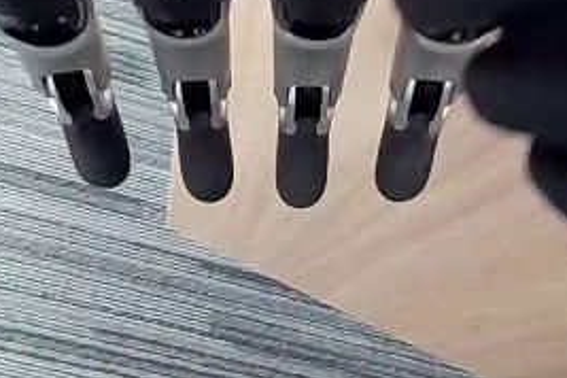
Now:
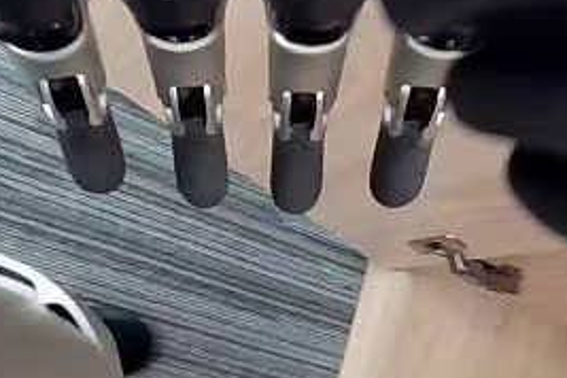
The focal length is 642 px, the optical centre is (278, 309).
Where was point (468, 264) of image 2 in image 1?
out of view
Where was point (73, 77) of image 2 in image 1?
on the gripper
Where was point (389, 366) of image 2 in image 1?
out of view
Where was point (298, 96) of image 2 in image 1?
on the gripper
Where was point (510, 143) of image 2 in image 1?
on the gripper
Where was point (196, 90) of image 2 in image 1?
on the gripper
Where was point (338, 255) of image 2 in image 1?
out of view
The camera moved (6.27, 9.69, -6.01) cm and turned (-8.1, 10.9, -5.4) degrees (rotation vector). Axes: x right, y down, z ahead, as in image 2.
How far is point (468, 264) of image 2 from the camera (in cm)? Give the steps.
Match in image 1: out of view, so can't triangulate
Depth by eye: about 54.9 cm
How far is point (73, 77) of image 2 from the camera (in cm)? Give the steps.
Match in image 1: it moves with the camera, so can't triangulate
Depth by eye: about 11.2 cm
